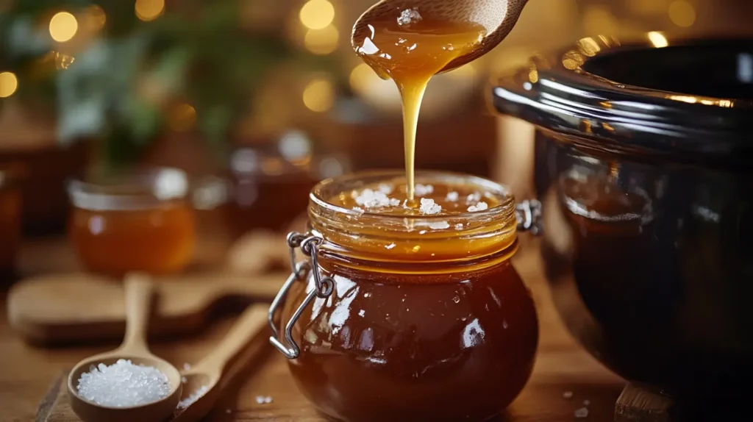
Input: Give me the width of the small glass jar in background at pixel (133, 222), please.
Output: 2.7 inches
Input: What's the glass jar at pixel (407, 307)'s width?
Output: 4.0 inches
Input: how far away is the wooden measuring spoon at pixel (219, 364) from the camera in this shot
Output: 21.2 inches
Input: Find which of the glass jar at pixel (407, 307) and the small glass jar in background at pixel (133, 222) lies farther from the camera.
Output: The small glass jar in background
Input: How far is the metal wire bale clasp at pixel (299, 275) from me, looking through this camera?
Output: 20.0 inches
